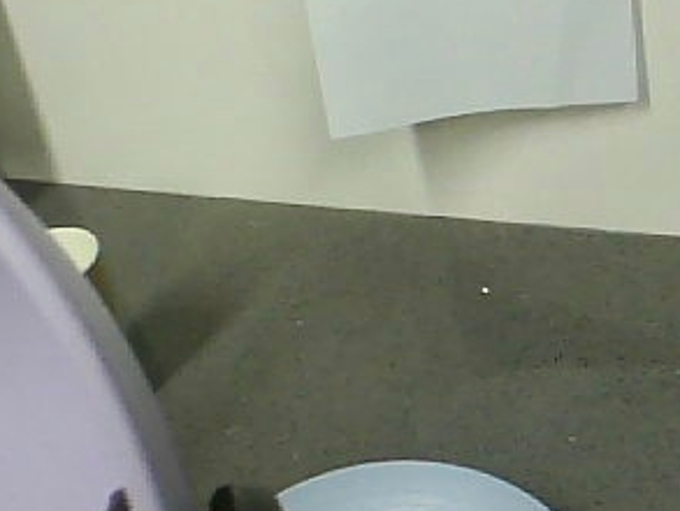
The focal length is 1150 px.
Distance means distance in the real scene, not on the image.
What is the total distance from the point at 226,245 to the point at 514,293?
27.6 cm

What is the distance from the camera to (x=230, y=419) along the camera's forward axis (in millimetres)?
790

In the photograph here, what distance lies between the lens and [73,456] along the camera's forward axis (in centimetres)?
14.2

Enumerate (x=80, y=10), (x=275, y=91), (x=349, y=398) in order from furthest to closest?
(x=80, y=10) → (x=275, y=91) → (x=349, y=398)

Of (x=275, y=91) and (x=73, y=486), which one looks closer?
(x=73, y=486)

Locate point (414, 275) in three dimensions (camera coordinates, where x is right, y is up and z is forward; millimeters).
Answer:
(56, -15, 885)

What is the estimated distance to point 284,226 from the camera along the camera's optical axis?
998mm

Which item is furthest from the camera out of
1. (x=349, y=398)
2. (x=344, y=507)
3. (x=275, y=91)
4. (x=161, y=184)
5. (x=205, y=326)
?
(x=161, y=184)

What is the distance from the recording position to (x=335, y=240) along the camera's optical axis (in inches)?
37.57

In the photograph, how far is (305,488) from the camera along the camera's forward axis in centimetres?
67.1

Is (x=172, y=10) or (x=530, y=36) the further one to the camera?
(x=172, y=10)

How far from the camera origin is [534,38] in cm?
78.6

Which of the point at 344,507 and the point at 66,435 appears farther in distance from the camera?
the point at 344,507

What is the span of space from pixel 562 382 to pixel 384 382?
117 millimetres

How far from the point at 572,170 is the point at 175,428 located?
1.121ft

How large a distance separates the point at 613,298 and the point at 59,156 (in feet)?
2.01

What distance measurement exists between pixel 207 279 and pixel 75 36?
27.6 cm

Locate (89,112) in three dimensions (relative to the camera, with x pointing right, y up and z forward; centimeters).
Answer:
(-24.3, 14.0, 109.8)

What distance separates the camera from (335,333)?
2.777ft

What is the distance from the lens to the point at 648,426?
695 mm

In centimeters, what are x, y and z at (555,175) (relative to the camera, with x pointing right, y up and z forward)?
(15.6, 5.8, 86.7)

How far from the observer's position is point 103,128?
3.615ft

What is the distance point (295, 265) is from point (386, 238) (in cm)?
7.7
